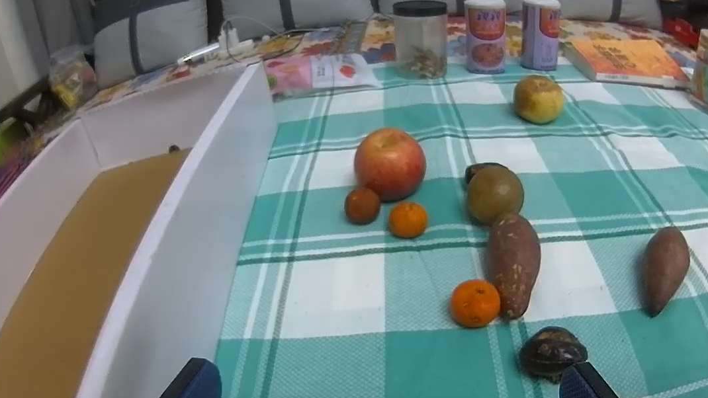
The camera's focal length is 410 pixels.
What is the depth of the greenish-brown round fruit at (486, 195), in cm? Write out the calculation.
True size ≈ 4.7 cm
Edges: (467, 203), (520, 182)
Size in the image = √((520 − 467)² + (203 − 182)²) = 57 px
Distance from the camera = focal length × true size ÷ size in the image = 410 × 4.7 ÷ 57 = 33.8 cm
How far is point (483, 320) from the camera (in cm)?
25.6
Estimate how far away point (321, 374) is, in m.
0.254
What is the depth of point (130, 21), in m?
1.145
